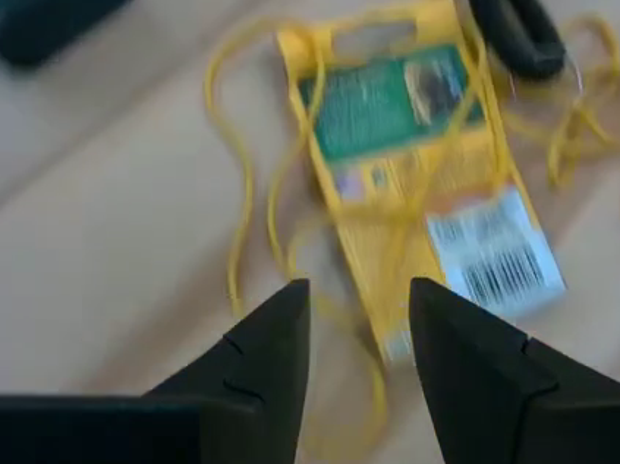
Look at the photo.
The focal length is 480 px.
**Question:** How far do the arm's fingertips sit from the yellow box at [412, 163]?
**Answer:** Approximately 6.6 cm.

